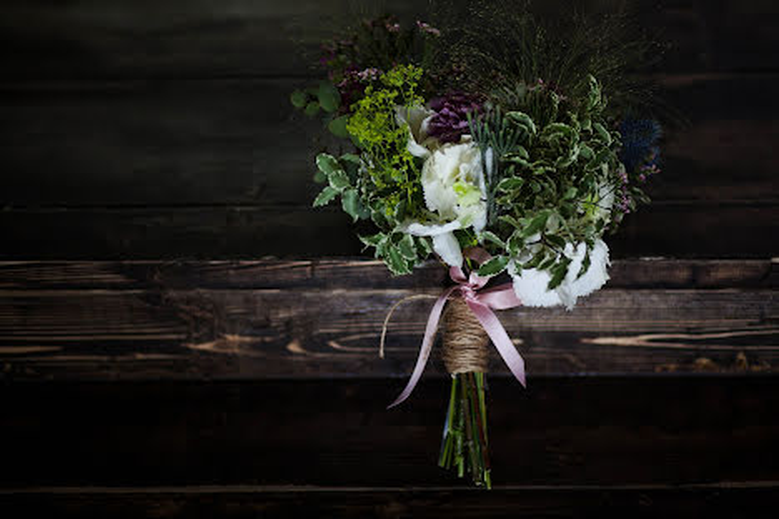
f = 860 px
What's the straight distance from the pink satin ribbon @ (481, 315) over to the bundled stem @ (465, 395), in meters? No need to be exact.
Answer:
0.08 metres
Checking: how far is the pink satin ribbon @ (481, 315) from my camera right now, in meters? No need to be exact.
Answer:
0.71 metres
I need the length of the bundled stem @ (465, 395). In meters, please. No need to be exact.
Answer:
0.16 metres
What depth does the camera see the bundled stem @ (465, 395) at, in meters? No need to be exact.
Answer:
0.74 metres
